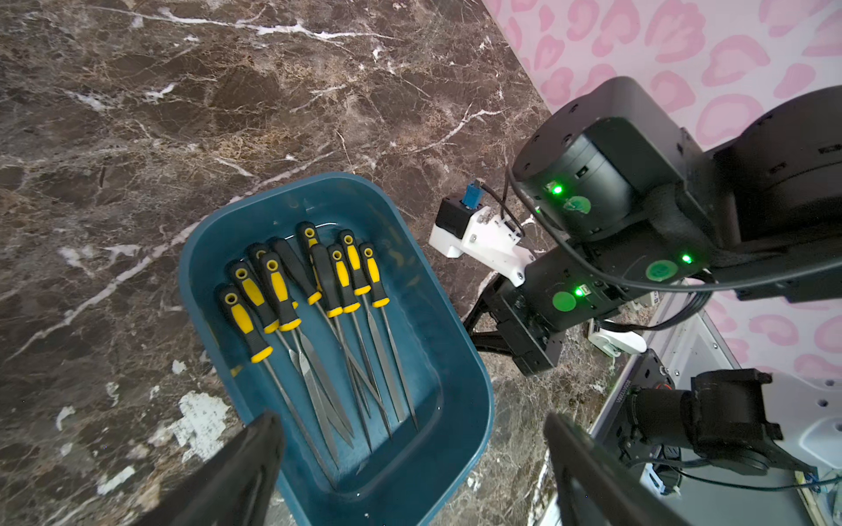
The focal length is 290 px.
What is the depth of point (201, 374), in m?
0.225
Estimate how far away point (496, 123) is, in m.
0.464
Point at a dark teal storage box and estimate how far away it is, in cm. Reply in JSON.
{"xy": [396, 485], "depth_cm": 24.8}
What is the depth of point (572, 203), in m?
0.164
